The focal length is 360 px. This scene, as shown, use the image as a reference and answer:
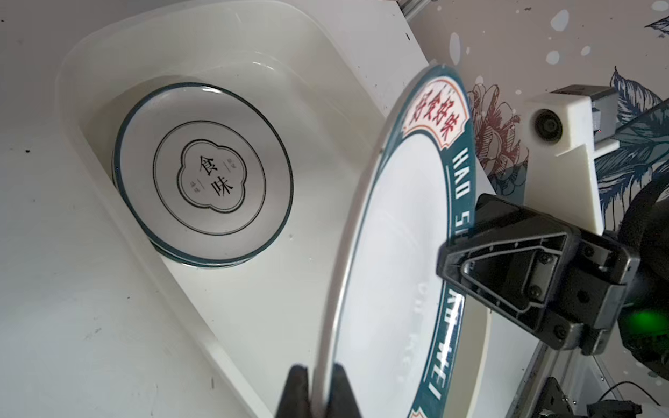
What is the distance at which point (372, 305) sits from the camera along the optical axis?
6.12 inches

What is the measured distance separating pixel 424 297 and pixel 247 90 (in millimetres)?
339

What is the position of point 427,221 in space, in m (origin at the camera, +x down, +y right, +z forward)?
(0.005, 0.048, 0.195)

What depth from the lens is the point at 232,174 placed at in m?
0.380

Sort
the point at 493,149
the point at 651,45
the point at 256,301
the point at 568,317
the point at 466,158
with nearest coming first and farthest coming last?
the point at 466,158 → the point at 568,317 → the point at 256,301 → the point at 651,45 → the point at 493,149

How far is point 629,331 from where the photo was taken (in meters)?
0.299

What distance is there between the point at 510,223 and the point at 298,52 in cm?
32.8

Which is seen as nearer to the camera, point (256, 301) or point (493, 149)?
point (256, 301)

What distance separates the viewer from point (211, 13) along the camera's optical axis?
33.9 cm

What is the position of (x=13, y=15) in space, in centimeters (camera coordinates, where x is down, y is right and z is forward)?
(-16.6, -29.5, 30.3)

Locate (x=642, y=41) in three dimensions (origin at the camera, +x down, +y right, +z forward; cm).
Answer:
(-26.0, 50.7, 60.6)

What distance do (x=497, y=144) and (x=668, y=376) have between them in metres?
0.594

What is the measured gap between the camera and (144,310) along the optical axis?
0.309m

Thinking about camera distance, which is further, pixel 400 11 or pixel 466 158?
pixel 400 11

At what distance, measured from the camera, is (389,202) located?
15.5 cm

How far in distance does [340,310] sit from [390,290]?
0.090 m

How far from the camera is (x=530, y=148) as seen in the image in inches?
9.57

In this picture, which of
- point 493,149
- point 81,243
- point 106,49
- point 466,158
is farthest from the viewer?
point 493,149

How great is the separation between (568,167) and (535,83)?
599mm

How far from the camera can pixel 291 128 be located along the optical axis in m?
0.473

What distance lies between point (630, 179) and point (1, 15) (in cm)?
92.7

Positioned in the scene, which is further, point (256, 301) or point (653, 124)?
point (653, 124)

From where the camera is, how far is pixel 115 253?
306mm
